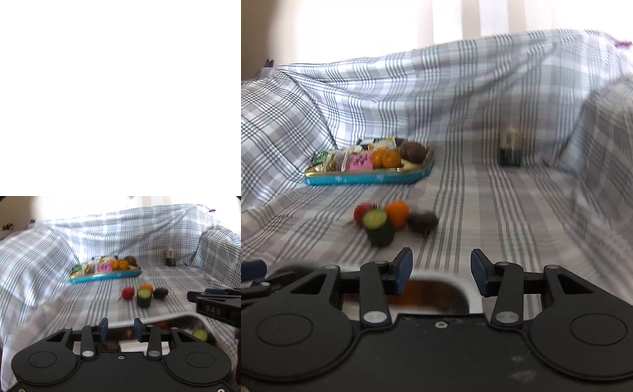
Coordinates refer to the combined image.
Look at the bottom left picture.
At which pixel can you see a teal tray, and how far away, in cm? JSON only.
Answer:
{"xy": [105, 276], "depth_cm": 42.9}

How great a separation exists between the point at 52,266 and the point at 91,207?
39.7 cm

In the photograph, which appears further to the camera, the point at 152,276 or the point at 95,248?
the point at 95,248

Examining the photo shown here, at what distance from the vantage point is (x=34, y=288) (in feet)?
1.033

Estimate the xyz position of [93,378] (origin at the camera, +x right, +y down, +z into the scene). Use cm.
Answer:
(-1.4, 4.0, 4.2)

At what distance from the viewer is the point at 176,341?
0.232 feet

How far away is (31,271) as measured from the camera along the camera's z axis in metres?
0.310

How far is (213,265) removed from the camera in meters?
0.391

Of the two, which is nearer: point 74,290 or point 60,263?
point 74,290

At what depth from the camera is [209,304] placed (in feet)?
0.393

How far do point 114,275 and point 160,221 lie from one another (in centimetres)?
40.1

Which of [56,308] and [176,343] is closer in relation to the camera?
[176,343]

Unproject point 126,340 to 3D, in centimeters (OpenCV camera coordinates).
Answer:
(1.0, 9.3, 21.6)

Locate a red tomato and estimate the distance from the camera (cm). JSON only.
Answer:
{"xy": [128, 293], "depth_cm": 30.5}

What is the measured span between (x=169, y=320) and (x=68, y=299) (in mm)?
296

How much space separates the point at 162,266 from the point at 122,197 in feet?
1.500

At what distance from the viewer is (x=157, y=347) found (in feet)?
0.218

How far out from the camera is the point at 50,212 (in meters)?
0.459

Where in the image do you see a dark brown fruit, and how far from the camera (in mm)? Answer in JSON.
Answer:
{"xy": [161, 293], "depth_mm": 288}

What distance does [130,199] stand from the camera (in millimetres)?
463
